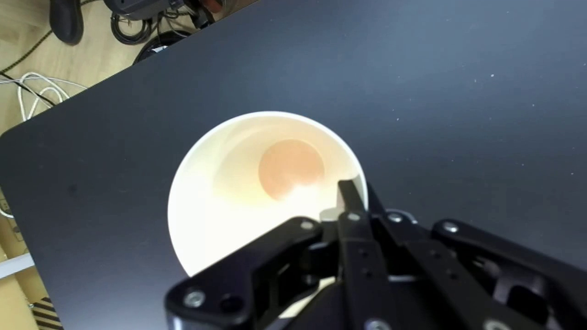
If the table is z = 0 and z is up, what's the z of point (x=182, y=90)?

0 mm.

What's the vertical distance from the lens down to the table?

444 mm.

